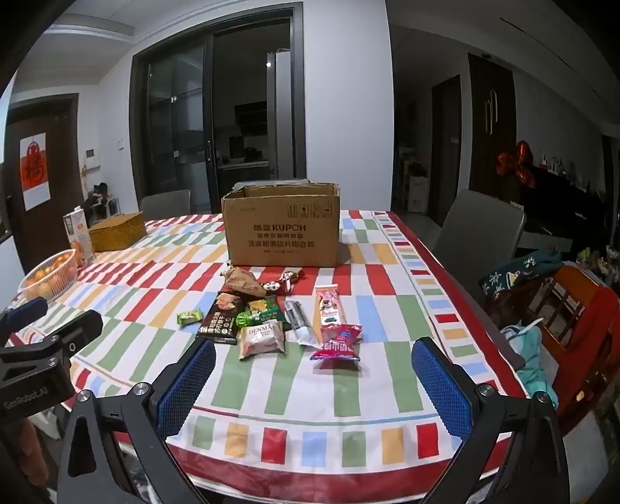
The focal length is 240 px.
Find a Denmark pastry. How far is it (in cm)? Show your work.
Location: (262, 341)
Edge pixels: (257, 325), (263, 353)
Apparent size = sqrt((263 - 257)^2 + (353 - 325)^2) = 29 px
Actual size ≈ 3.6 cm
Depth = focal length * actual size / apparent size = 240 * 3.6 / 29 = 29.8 cm
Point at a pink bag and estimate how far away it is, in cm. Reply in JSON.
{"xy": [337, 343], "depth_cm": 26.8}
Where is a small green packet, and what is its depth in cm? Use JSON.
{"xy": [190, 318], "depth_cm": 33.7}
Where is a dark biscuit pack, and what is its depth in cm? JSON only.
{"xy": [221, 320], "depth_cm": 32.9}
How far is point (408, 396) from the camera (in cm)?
22.2
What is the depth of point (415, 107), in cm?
311.1
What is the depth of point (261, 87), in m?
2.858
